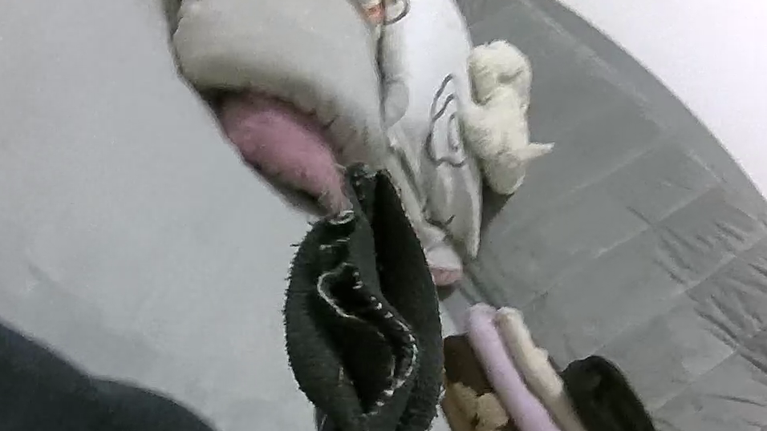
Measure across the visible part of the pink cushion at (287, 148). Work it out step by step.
Real span ≈ 9.4 cm
Edge pixels: (270, 178), (307, 114)
Apparent span = √((307 − 270)² + (178 − 114)²) = 74 px
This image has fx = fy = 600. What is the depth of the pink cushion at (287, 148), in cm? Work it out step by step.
Distance from the camera = focal length × real span / apparent span = 600 × 9.4 / 74 = 76.2 cm
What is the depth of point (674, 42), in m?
1.23
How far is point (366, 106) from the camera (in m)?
0.74
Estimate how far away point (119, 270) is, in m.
0.35
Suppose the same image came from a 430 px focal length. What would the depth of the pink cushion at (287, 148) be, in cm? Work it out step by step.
Distance from the camera = focal length × real span / apparent span = 430 × 9.4 / 74 = 54.6 cm
